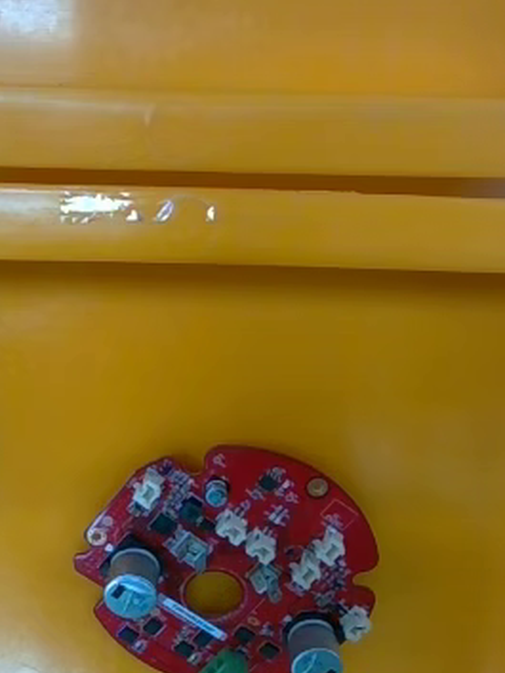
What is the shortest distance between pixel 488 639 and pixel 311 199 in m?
0.183

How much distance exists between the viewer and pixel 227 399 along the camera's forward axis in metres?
0.228

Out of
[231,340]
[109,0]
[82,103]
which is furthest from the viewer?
[231,340]

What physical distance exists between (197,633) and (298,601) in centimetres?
3.5

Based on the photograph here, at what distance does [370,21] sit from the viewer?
21.5cm

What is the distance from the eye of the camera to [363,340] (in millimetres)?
231

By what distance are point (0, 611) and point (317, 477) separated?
0.367 ft

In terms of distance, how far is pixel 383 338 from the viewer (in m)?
0.232

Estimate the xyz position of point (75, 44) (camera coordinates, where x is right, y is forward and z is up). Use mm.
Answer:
(-47, 203, 77)

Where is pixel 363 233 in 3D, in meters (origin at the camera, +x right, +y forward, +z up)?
(0.022, 0.160, 0.021)

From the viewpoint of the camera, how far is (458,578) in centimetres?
25.4

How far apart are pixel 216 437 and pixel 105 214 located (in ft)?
0.321

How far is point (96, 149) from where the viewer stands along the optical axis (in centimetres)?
14.9

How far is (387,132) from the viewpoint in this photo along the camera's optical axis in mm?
157

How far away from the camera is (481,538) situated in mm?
252

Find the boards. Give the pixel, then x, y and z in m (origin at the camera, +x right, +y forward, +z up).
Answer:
(223, 582), at (-0.009, 0.235, -0.079)

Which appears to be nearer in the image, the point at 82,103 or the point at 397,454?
the point at 82,103

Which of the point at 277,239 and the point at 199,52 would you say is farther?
the point at 199,52
